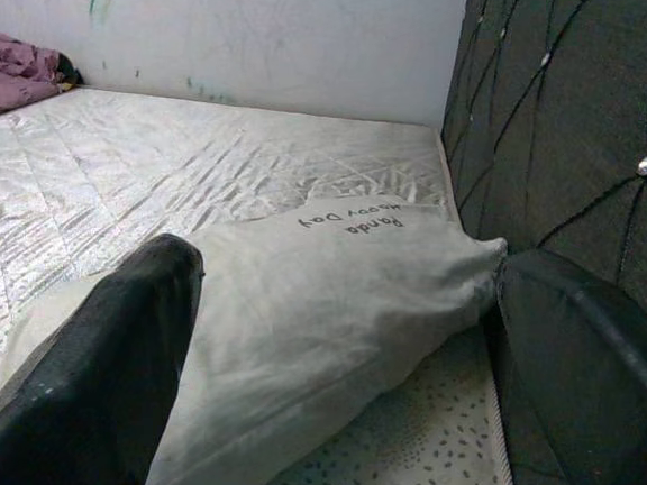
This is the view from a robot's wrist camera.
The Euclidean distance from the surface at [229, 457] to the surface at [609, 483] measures 33.4 cm.
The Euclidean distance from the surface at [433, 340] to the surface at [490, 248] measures 16.0 cm.
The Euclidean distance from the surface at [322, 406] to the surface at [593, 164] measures 32.5 cm.
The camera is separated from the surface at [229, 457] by 35.4 cm.
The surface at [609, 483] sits 6.9 cm from the camera.
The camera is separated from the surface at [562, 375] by 8.0 cm.
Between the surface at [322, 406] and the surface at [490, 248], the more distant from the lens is the surface at [490, 248].
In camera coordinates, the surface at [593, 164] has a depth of 40.8 cm.
